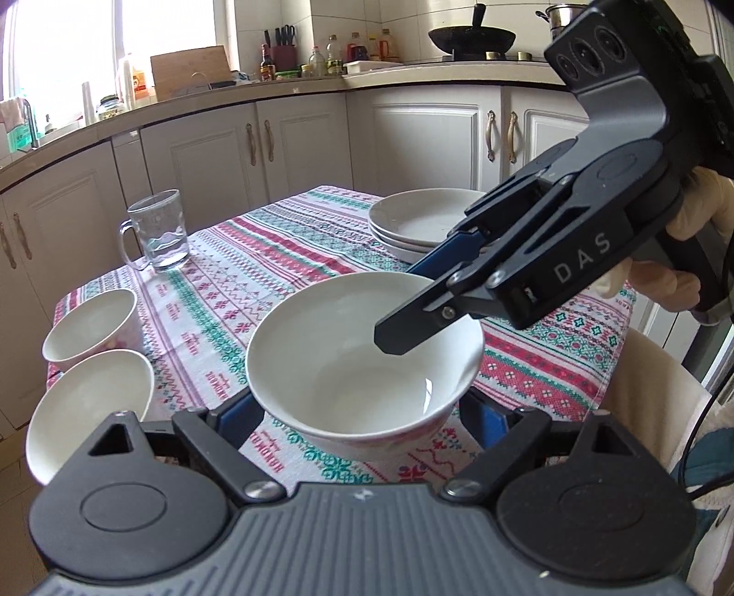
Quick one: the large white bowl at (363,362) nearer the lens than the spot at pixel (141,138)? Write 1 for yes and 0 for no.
1

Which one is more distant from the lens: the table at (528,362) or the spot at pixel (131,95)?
spot at pixel (131,95)

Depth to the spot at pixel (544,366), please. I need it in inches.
8.6

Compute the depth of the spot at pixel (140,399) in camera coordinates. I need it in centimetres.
19.5

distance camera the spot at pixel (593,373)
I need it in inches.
8.2

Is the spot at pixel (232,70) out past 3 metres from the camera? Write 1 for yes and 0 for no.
0

